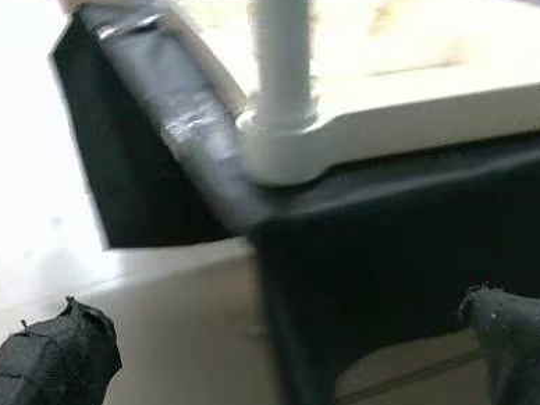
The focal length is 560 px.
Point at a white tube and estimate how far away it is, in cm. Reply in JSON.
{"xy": [284, 103], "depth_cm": 33.4}
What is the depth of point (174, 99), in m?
0.517
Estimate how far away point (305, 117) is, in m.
0.341
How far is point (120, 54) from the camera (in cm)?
66.8
